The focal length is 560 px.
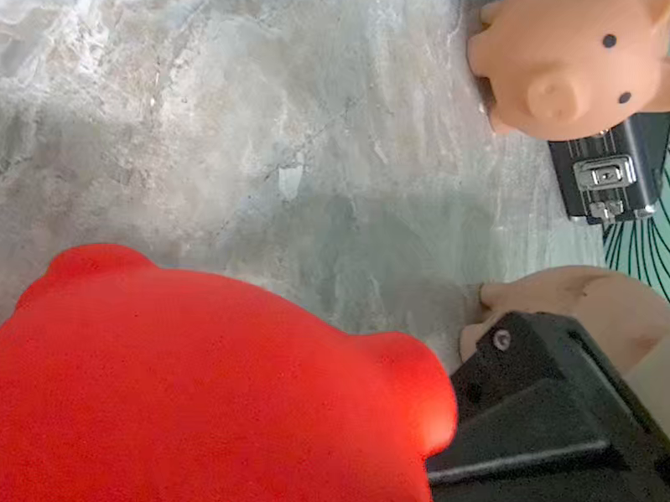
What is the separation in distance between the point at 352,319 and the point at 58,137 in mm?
168

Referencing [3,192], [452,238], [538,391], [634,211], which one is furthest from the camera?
[634,211]

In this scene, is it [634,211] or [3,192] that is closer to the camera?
[3,192]

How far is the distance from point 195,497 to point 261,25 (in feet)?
0.669

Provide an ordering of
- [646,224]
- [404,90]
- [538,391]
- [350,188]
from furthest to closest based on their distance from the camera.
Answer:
[646,224], [404,90], [350,188], [538,391]

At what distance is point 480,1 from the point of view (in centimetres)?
47.8

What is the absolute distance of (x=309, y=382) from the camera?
10.0cm

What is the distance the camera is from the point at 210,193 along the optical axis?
207mm

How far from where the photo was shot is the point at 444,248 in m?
0.379

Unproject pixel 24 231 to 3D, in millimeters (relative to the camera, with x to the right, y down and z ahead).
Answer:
(-87, -5, 142)

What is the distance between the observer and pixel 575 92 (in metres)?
0.409

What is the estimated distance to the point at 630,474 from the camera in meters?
0.167

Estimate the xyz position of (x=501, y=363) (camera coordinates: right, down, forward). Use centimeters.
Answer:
(5.0, 3.4, 20.8)

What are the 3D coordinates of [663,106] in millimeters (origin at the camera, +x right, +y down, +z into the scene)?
(193, -85, 427)

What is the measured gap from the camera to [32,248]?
5.64 inches

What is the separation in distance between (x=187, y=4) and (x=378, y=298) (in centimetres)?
16.6

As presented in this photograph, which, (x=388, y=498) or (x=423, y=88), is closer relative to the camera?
(x=388, y=498)

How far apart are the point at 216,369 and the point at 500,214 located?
0.397 m

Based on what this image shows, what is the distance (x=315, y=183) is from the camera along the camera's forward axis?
0.876 ft

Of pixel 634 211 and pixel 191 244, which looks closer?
pixel 191 244

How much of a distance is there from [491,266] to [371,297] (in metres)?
0.166

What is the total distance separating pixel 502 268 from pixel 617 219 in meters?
0.186

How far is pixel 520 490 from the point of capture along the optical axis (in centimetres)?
15.8
